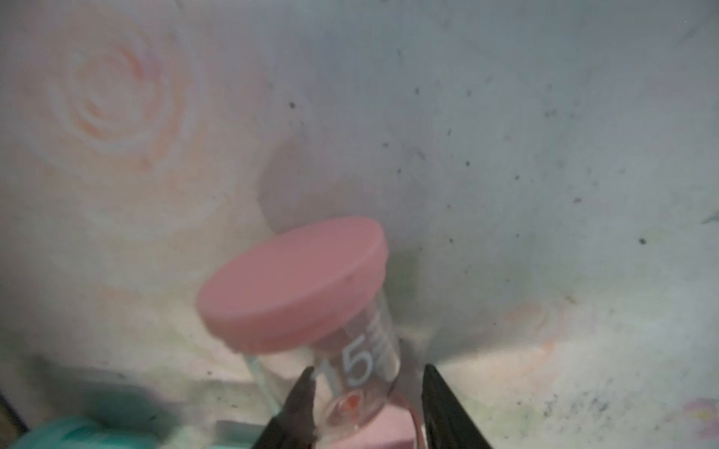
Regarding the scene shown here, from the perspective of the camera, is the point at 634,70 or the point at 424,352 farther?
the point at 424,352

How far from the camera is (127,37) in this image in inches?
2.67

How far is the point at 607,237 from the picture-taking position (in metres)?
0.083

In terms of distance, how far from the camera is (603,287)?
0.293 feet

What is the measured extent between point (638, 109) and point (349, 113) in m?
0.082

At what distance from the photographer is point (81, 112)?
0.074 m

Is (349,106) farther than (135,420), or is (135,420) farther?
(135,420)

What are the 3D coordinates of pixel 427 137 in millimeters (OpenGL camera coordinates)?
(20, 25, -74)

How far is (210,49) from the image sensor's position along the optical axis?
0.224 feet

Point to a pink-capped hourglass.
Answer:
[291,279]

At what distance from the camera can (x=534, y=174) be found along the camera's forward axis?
0.077 metres

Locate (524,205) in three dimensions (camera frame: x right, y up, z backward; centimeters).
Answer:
(5.2, 0.7, -8.0)

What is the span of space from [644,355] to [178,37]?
0.189 m

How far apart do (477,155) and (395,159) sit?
0.025 metres

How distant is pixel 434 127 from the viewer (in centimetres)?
7.3

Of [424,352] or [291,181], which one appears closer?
[291,181]

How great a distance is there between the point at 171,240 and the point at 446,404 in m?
0.101

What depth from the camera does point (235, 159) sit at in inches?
3.05
